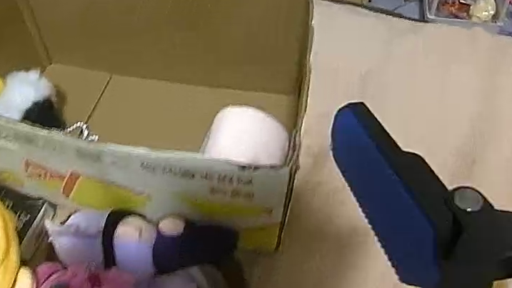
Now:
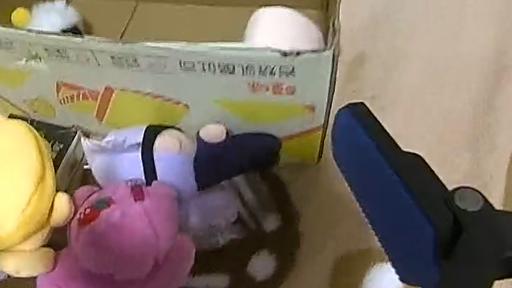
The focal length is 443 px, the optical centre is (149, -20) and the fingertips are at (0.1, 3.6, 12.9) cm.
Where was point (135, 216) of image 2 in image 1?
out of view
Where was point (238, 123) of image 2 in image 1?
[198, 217]
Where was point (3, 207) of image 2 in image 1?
out of view
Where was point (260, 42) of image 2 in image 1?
[220, 152]
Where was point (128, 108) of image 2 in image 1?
[93, 193]
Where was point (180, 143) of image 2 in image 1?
[140, 231]
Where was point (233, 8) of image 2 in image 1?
[206, 89]
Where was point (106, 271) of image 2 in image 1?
out of view
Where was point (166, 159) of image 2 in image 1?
[125, 246]
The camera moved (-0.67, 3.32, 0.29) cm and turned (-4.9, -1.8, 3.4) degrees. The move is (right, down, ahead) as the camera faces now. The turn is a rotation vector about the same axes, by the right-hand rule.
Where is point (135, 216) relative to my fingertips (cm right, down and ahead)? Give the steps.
In image 1: out of view, so can't triangulate
Depth by eye ≈ 17.9 cm
Right of the camera ≈ -0.6 cm
Down from the camera ≈ 10.6 cm
From the fingertips = (right, down, depth) − fingertips = (-0.6, 10.6, 17.9) − (0.1, 3.6, 12.9) = (-0.7, 7.0, 5.0) cm
Between the fingers? no
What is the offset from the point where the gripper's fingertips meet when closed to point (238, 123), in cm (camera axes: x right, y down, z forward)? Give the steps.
In image 1: (198, 217)
Lens distortion: too large to triangulate
Depth by eye ≈ 23.5 cm
Right of the camera ≈ 5.0 cm
Down from the camera ≈ 8.0 cm
From the fingertips = (right, down, depth) − fingertips = (5.0, 8.0, 23.5) − (0.1, 3.6, 12.9) = (4.9, 4.4, 10.6) cm
Between the fingers? no
